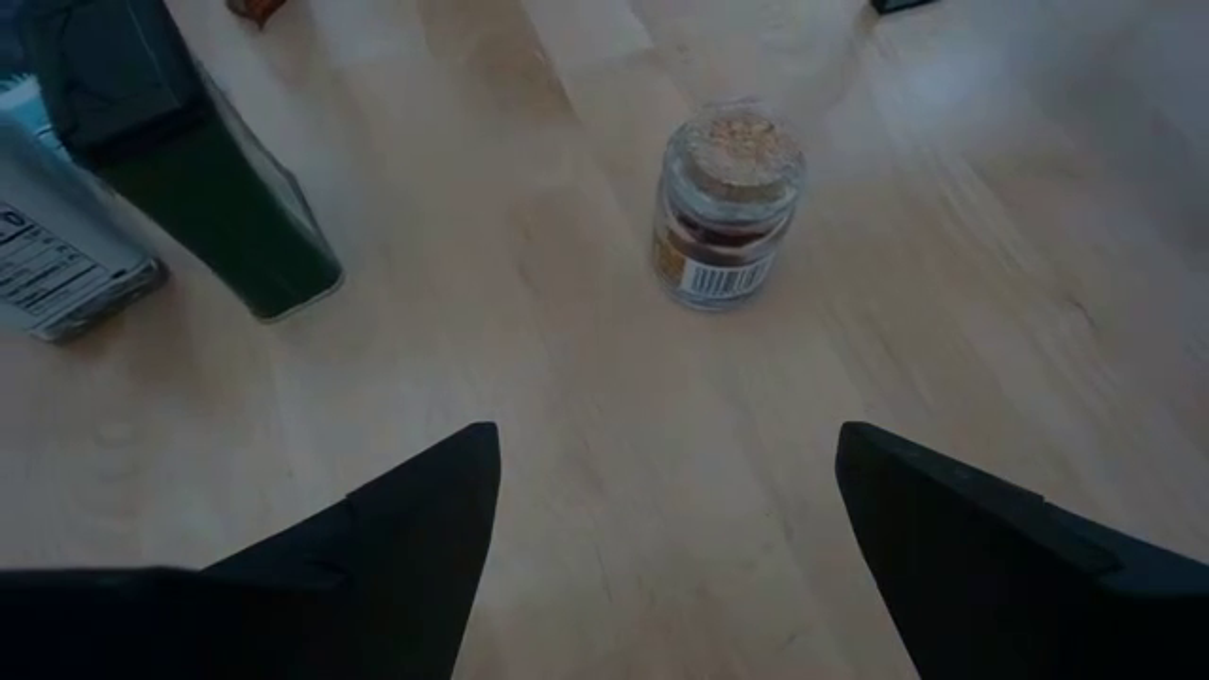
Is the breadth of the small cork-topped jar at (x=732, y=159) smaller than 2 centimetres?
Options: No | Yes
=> No
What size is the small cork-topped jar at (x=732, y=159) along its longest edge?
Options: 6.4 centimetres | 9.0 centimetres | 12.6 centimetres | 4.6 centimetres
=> 6.4 centimetres
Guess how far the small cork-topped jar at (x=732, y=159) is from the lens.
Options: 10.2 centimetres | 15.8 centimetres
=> 15.8 centimetres
